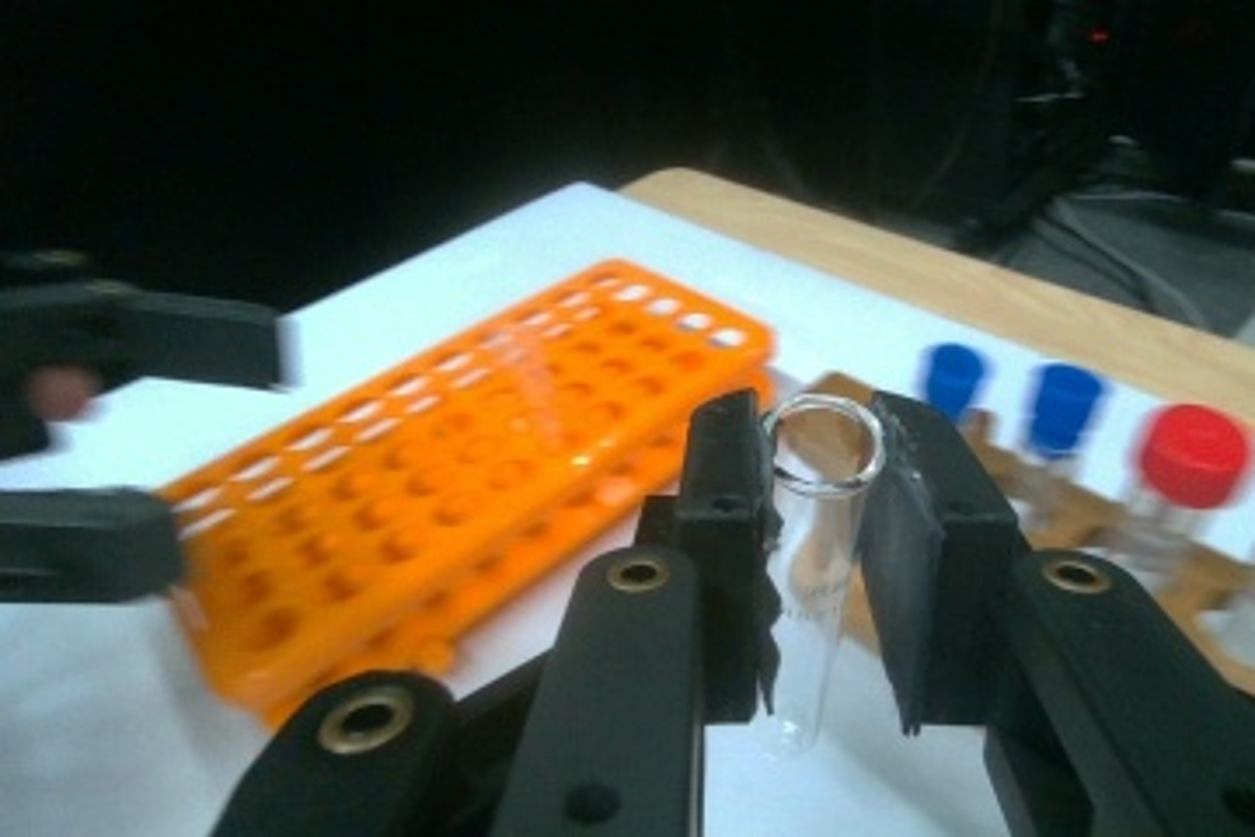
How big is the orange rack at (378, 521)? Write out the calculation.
Real size ~ 23.6 cm
Opposite edges: (190, 637), (769, 338)
Size in pixels = sqrt((769 - 190)**2 + (637 - 338)**2) = 652 px
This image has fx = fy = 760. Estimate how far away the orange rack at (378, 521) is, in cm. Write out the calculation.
Distance from the camera = focal length * real size / size in pixels = 760 * 23.6 / 652 = 27.5 cm
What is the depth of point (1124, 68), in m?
1.816
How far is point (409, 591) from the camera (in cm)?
24.8
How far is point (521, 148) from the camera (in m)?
1.277
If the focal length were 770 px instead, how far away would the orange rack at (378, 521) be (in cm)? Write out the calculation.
Distance from the camera = focal length * real size / size in pixels = 770 * 23.6 / 652 = 27.9 cm
